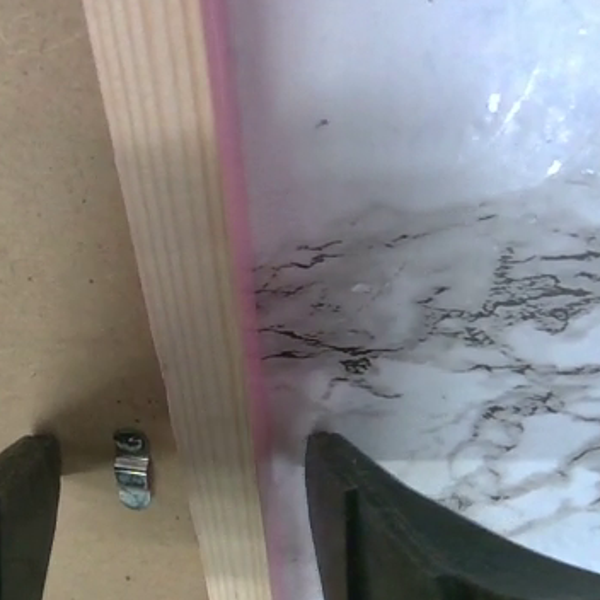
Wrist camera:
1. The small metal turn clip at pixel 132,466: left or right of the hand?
It's left for the small metal turn clip at pixel 132,466.
